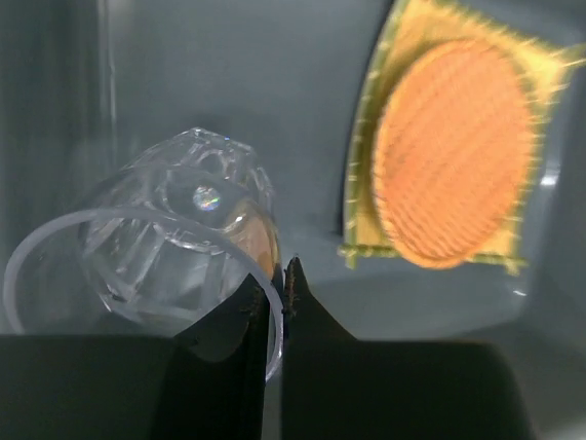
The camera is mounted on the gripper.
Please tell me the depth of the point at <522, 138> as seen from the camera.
About 37.8 cm.

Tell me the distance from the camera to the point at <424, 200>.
About 35.2 cm.

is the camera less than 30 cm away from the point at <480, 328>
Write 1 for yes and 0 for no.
0

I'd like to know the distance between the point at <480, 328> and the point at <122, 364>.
About 46.1 cm.

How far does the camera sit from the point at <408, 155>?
About 33.6 cm.

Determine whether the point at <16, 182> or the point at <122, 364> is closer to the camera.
The point at <122, 364>.

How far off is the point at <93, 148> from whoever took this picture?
About 24.6 cm.

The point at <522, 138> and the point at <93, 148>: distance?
About 36.7 cm.

